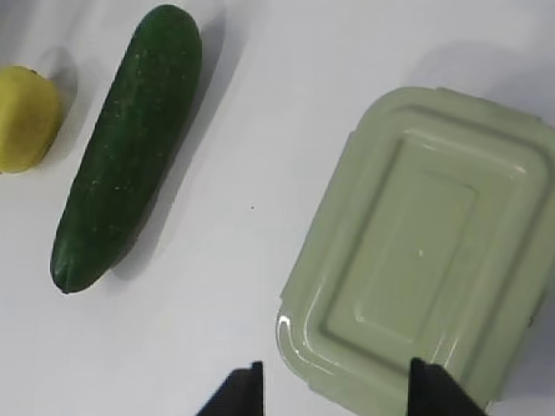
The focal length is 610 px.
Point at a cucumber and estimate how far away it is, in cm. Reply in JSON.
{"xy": [136, 136], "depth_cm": 34.2}
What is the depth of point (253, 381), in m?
0.11
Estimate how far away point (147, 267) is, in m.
0.37
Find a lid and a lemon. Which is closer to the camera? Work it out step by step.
Lid: pixel (447, 223), depth ≈ 25.2 cm
Lemon: pixel (14, 118), depth ≈ 36.7 cm
Depths: 25.2 < 36.7
Closer to the camera: lid
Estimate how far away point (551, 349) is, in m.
0.29
